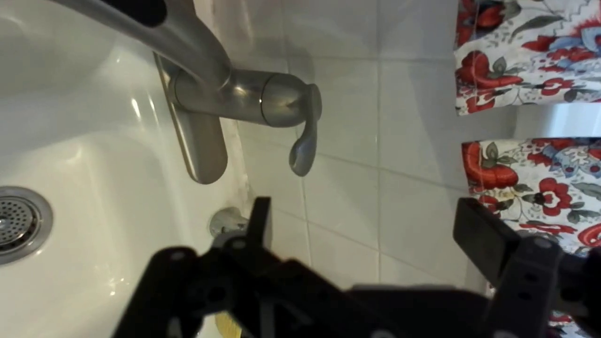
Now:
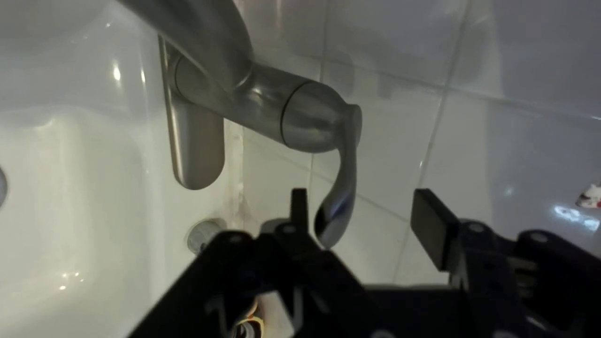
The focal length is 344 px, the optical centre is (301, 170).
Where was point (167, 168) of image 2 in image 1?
[182, 170]
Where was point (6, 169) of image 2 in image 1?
[49, 199]
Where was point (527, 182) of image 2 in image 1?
[448, 115]
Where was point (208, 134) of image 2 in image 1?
[210, 136]
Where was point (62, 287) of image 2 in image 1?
[112, 293]
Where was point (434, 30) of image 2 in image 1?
[360, 17]
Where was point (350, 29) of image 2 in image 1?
[302, 29]
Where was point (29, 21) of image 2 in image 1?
[58, 71]
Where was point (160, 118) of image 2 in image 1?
[170, 129]
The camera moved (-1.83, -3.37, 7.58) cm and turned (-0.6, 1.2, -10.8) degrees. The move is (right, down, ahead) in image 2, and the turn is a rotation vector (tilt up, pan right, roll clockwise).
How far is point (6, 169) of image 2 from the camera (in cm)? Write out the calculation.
Same point in image 1: (49, 199)
Lens distortion: small
Corrected for the turn = (49, 199) rotated by (0.6, -1.2, 10.8) degrees = (37, 147)
Disparity in x = 37 − 6 = 31 px
Pixels from centre = 37 − 301 = -264 px
Depth = (focal length × move right − pixels from centre × move ahead) / disparity = (344 × (-1.83) − (-264) × 7.58) / 31 = (-629.52 − (-2001.12)) / 31 = 1371.6 / 31 = 44.2 cm
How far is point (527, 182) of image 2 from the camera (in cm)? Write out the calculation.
Same point in image 1: (448, 115)
Lens distortion: small
Corrected for the turn = (448, 115) rotated by (0.6, -1.2, 10.8) degrees = (448, 139)
Disparity in x = 448 − 527 = -79 px
Pixels from centre = 448 − 301 = 147 px
Depth = (focal length × move right − pixels from centre × move ahead) / disparity = (344 × (-1.83) − 147 × 7.58) / (-79) = (-629.52 − 1114.26) / (-79) = -1743.78 / (-79) = 22.1 cm
